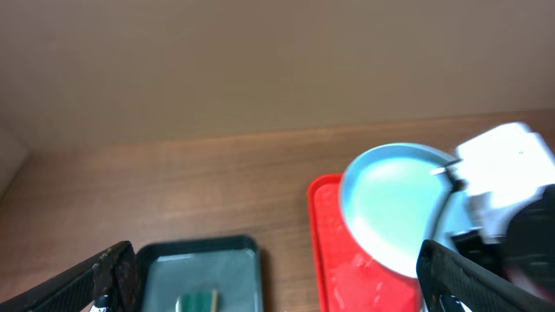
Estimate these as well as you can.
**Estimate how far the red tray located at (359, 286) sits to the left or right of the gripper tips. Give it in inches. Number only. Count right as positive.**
+4.8

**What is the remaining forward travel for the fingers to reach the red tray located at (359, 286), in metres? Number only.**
0.222

